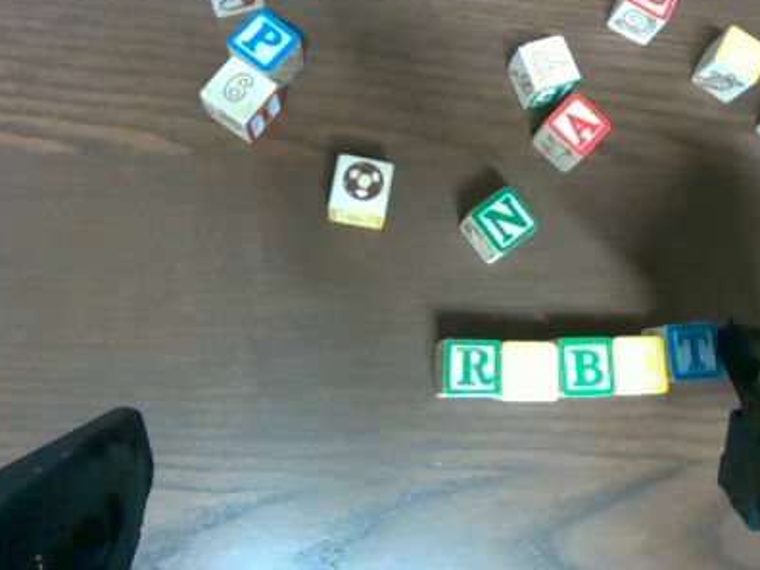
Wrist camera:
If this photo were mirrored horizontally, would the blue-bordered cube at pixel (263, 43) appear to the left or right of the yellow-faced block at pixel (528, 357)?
right
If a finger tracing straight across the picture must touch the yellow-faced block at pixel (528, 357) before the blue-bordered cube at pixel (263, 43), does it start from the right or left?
right
